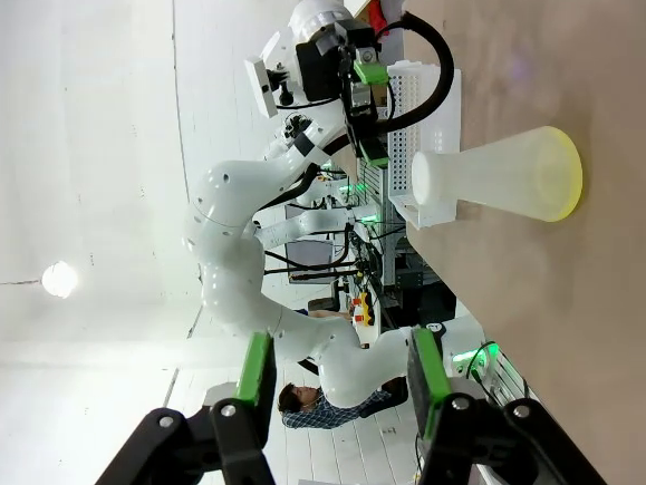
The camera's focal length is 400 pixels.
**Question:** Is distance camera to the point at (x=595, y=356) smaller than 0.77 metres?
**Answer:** Yes.

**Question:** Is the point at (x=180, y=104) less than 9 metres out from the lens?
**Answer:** Yes.

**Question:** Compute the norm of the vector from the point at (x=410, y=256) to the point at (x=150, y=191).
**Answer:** 3.19 metres.

